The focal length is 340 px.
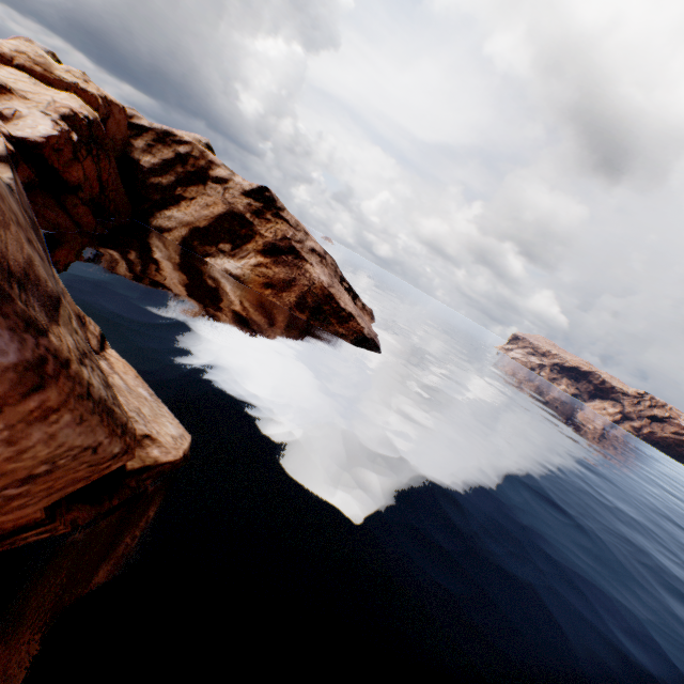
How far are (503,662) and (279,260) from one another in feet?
111

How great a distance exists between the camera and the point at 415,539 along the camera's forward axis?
1421 cm

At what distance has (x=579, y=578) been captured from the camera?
59.3 ft

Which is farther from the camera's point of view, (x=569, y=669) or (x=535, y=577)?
(x=535, y=577)

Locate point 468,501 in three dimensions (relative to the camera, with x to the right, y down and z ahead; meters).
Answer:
(7.13, 9.00, 19.27)

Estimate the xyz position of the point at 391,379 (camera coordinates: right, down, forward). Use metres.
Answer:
(4.68, 3.57, 32.19)

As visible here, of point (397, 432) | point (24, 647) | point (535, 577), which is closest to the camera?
point (24, 647)

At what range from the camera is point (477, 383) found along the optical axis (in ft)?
177

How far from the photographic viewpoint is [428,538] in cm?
1470

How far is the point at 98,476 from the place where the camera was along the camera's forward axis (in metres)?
5.57

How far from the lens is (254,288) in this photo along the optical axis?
115 feet

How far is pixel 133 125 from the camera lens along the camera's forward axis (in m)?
37.2

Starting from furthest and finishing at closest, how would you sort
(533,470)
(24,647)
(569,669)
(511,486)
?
(533,470) > (511,486) > (569,669) > (24,647)

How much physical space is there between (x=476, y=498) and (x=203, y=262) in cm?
3157

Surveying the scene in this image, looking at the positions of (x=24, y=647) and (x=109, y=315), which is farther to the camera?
(x=109, y=315)

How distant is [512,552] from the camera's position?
1708cm

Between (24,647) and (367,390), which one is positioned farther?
(367,390)

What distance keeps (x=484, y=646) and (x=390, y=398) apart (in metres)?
17.3

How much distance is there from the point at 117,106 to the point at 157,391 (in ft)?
118

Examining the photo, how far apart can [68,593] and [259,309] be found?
2488 centimetres

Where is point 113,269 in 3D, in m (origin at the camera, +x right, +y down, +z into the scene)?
(-14.88, -4.70, 22.30)

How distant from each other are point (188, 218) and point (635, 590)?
153ft

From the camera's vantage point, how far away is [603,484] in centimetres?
3822
